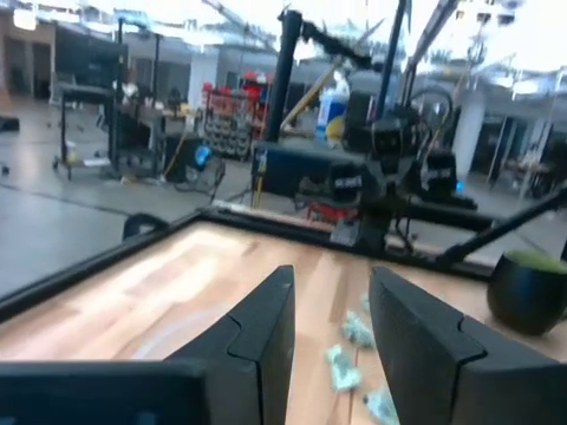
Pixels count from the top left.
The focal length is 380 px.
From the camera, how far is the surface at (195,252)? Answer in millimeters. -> 574
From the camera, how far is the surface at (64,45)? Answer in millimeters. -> 3477
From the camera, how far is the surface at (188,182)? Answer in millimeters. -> 4127
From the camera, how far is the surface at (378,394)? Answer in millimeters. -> 320
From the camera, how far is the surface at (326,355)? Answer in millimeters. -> 365
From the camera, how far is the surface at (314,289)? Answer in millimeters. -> 485
